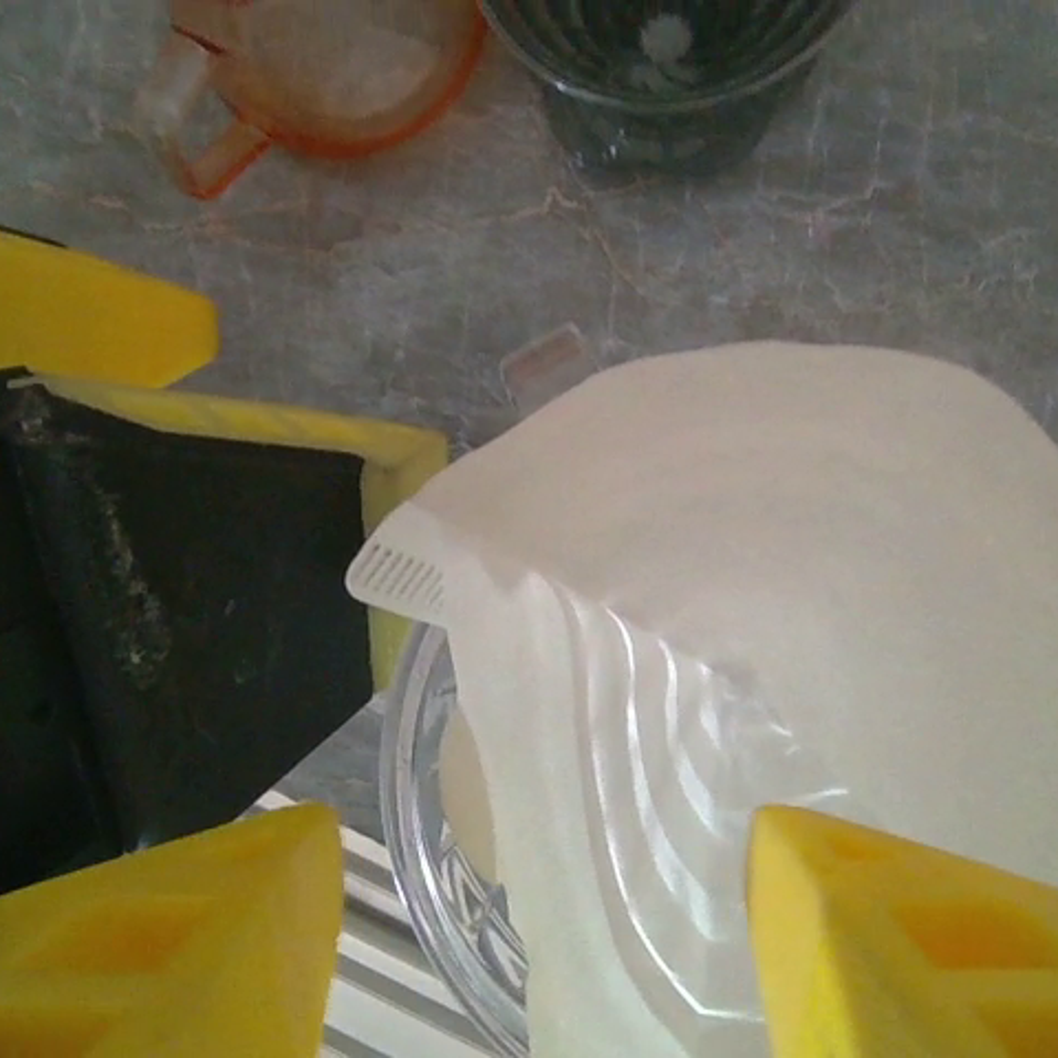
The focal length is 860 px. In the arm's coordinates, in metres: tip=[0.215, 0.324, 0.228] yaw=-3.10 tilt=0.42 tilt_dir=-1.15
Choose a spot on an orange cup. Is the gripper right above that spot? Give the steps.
Orange cup: at (327, 56)
Spot straight below the gripper: (645, 582)
Error right in the image ≈ -0.112 m
Error up in the image ≈ 0.185 m
Image right, in the arm's axes = (cos(yaw), sin(yaw)) = (cos(-3.10), sin(-3.10)) = (-0.999, -0.042)
Image up, in the arm's axes = (-sin(yaw), cos(yaw)) = (0.042, -0.999)
Move = error right · image right + error up · image up = -0.112 · (-0.999, -0.042) + 0.185 · (0.042, -0.999) = (0.120, -0.180) m
New position = tip + move = (0.215, 0.324) + (0.120, -0.180) = (0.335, 0.144) m
Distance to move = √(0.120² + (-0.180)²) = 0.216 m
Lined up (within 0.02 m)? 0.216 ≥ 0.02, so no
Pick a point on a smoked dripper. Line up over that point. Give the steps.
Smoked dripper: at (668, 67)
Spot straight below the gripper: (645, 582)
Error right in the image ≈ 0.007 m
Error up in the image ≈ 0.173 m
Image right, in the arm's axes = (cos(yaw), sin(yaw)) = (cos(-3.10), sin(-3.10)) = (-0.999, -0.042)
Image up, in the arm's axes = (-sin(yaw), cos(yaw)) = (0.042, -0.999)
Move = error right · image right + error up · image up = 0.007 · (-0.999, -0.042) + 0.173 · (0.042, -0.999) = (0.000, -0.173) m
New position = tip + move = (0.215, 0.324) + (0.000, -0.173) = (0.215, 0.151) m
Distance to move = √(0.000² + (-0.173)²) = 0.173 m
Lined up before moving (within 0.02 m)? 0.173 ≥ 0.02, so no
